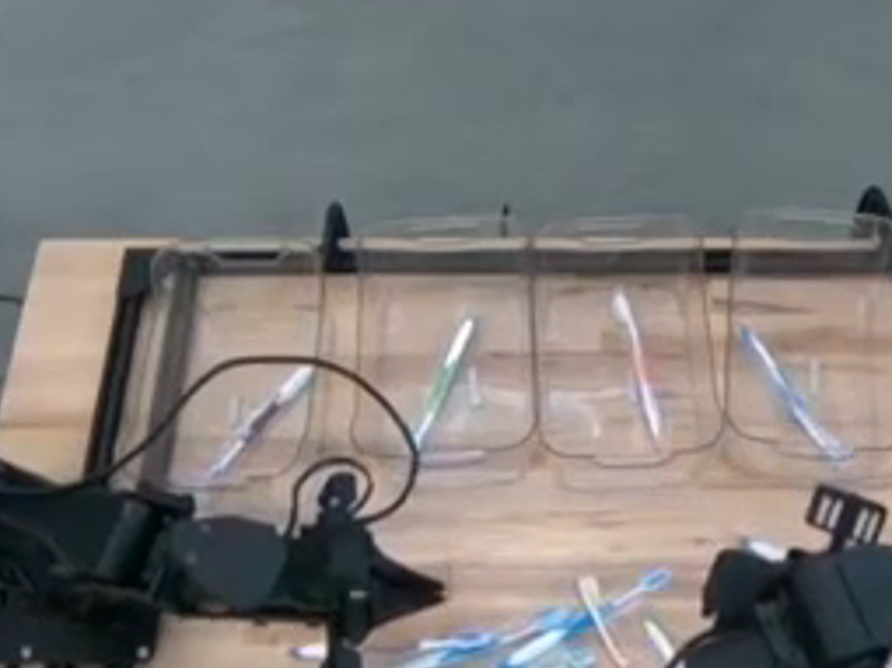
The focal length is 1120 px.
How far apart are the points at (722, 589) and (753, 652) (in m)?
0.103
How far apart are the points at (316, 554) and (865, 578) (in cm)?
39.0
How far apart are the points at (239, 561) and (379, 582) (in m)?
0.174
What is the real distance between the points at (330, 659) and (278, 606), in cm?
5.6
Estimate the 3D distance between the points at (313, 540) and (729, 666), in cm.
31.7
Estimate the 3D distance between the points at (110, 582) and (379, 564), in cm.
19.5
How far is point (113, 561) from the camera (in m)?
0.780
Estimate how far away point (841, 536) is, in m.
0.828
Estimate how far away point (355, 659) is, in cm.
81.8
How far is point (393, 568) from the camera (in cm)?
88.4
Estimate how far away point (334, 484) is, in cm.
88.4
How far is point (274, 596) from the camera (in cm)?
81.7
